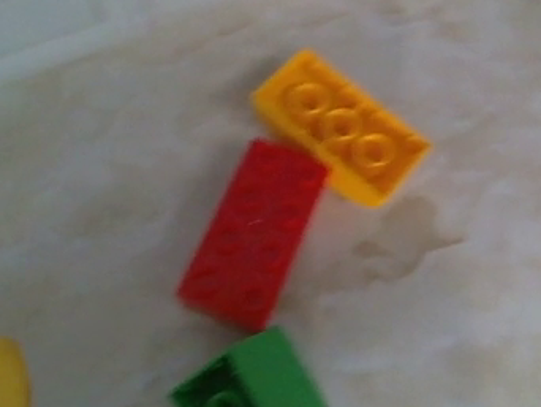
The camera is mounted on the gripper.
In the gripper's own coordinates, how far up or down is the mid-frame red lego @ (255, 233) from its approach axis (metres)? 0.049 metres down
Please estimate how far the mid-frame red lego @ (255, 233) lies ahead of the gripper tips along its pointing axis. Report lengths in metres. Around 0.111 metres
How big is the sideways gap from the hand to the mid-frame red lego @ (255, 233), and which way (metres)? 0.028 metres left
